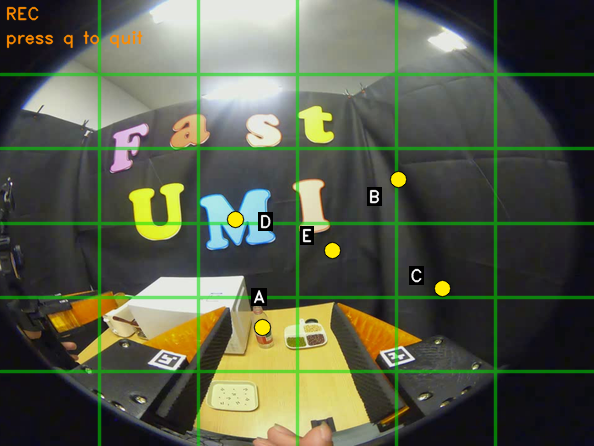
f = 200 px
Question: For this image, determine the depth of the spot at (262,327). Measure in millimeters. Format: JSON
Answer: {"answer_mm": 546}

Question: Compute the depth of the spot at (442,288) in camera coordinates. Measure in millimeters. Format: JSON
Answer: {"answer_mm": 545}

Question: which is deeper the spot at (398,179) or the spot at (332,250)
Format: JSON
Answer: {"answer": "spot at (332,250)"}

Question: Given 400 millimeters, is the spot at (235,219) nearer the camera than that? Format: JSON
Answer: {"answer": false}

